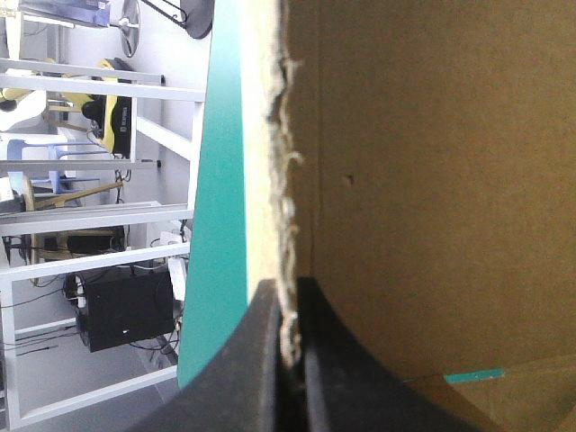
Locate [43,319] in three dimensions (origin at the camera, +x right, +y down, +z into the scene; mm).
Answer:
(-1607, 841, 3000)

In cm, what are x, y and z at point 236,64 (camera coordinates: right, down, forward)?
(-5.4, -14.5, 49.7)

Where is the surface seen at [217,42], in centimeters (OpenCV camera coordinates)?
(-8.0, -18.0, 52.9)

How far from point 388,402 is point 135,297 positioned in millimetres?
2643

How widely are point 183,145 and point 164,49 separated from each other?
850mm

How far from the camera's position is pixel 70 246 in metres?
3.363

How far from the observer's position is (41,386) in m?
2.657

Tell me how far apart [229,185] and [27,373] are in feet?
9.326

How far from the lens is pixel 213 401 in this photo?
6.6cm

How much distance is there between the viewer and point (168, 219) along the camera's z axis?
245.4 cm

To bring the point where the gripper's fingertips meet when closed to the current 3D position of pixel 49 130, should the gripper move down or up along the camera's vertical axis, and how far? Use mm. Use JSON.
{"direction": "up", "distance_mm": 578}

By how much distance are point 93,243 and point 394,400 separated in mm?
3713

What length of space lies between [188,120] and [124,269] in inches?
37.89

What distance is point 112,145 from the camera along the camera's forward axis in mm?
3315

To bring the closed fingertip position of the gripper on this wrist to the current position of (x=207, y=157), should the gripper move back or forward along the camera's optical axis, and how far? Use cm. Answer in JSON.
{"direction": "forward", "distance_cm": 45.8}

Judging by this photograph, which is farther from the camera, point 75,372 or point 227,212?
point 75,372

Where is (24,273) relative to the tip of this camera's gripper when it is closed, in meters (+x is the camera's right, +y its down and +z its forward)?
(-1.099, 0.303, 1.779)

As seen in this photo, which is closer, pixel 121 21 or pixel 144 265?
pixel 144 265

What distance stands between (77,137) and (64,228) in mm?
2062

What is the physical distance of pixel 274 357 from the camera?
81 millimetres

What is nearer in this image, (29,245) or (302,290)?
(302,290)

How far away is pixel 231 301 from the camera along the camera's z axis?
553 mm

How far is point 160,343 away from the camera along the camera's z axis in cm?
286.8

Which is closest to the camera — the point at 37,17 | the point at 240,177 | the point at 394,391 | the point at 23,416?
the point at 394,391

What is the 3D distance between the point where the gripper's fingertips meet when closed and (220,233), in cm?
45.2

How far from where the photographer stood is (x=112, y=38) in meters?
3.838

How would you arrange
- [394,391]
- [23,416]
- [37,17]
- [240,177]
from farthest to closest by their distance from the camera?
[37,17] → [23,416] → [240,177] → [394,391]
